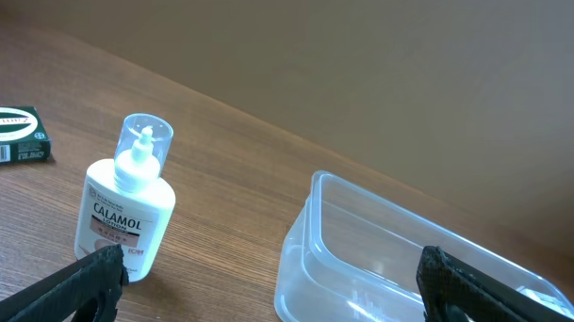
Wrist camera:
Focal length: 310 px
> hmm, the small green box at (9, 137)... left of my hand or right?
left
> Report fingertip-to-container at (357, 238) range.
0.297 m
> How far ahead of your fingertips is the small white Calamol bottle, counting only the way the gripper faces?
0.090 m
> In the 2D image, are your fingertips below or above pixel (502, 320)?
above
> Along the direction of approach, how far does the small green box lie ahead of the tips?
0.183 m
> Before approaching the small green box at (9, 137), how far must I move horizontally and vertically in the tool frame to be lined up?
left 0.241 m, then down 0.037 m
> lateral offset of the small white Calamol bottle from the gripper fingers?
left 0.092 m
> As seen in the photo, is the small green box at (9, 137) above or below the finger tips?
above
